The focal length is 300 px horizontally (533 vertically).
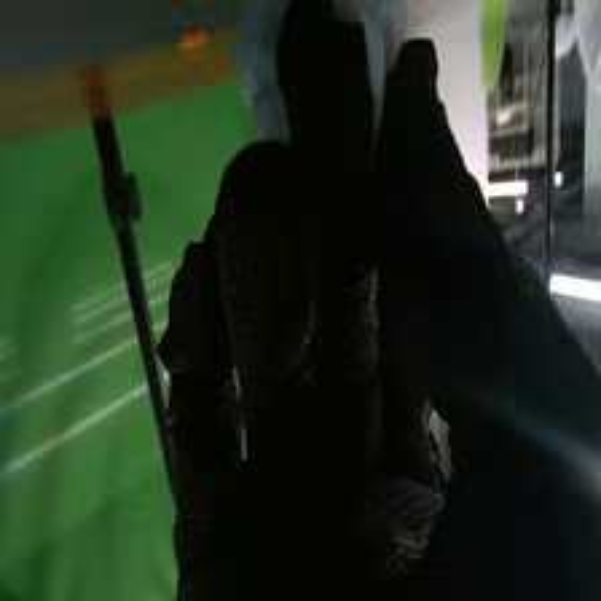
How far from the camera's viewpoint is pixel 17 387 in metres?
1.00

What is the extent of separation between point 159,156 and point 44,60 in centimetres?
100.2

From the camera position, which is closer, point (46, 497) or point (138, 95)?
point (138, 95)

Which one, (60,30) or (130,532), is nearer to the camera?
(60,30)

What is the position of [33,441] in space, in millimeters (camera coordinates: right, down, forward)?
(-919, 274, 1024)

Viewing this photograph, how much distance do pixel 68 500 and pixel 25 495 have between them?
11.9 cm

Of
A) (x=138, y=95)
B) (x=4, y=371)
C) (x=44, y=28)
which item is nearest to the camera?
(x=44, y=28)

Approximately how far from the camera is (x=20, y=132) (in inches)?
11.51

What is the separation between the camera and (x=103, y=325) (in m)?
1.11

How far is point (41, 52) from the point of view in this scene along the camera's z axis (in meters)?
0.19

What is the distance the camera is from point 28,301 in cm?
99.9

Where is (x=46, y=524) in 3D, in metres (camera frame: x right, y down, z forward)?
(-0.900, 0.447, 1.055)

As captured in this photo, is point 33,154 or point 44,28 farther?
point 33,154

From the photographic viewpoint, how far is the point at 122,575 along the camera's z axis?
1195 mm

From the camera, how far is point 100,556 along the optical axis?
1.15 m

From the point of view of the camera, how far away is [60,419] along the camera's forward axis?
1061 millimetres

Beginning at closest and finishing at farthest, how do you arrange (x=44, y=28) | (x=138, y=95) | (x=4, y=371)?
(x=44, y=28) < (x=138, y=95) < (x=4, y=371)

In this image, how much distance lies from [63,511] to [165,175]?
771mm

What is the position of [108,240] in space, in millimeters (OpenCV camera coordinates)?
(-713, -120, 1102)

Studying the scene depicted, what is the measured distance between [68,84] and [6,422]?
1132mm

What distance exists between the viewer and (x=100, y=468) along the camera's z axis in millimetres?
1131

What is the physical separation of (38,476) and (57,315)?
0.32 meters

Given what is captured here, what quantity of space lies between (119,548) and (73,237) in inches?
27.25
